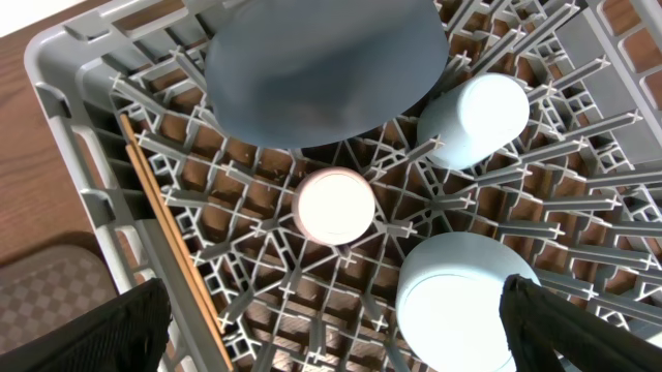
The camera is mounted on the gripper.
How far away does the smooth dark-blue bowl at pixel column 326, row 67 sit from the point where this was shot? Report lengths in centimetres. approximately 21.1 cm
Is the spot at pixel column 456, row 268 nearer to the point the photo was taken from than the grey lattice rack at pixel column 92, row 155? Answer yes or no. yes
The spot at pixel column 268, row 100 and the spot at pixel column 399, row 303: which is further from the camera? the spot at pixel column 399, row 303
